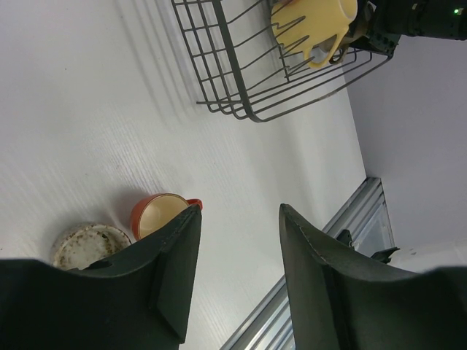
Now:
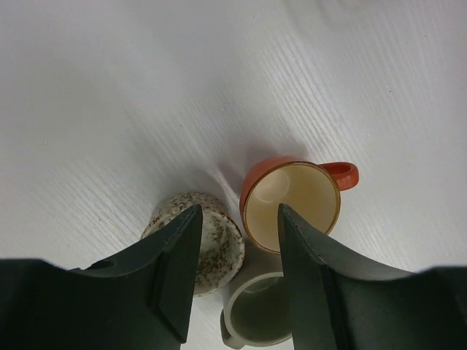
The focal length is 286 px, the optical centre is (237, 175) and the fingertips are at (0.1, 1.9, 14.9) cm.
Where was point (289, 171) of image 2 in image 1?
[160, 204]
